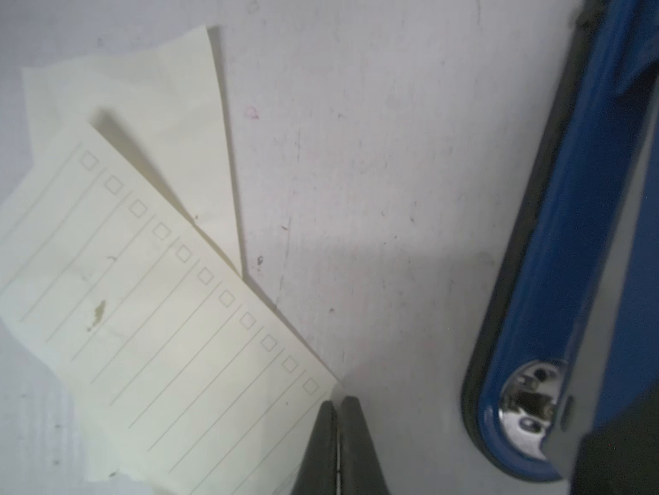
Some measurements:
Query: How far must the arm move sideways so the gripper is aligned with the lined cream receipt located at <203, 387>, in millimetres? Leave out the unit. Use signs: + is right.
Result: -43
